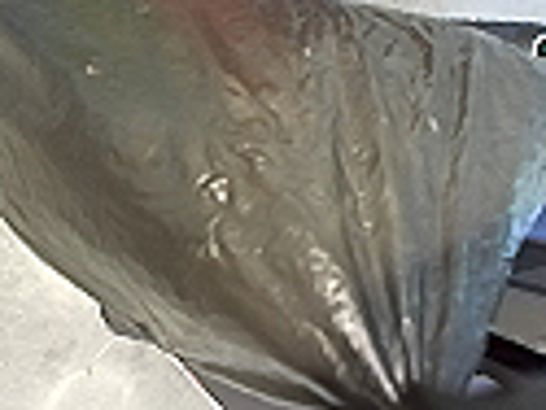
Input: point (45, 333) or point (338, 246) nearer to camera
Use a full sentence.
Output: Of point (45, 333) and point (338, 246), the shallower in depth is point (338, 246).
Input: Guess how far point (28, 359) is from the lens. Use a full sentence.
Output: Point (28, 359) is at a depth of 68.1 centimeters.
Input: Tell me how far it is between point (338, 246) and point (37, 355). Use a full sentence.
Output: A straight line from point (338, 246) to point (37, 355) would be 74.0 centimeters long.
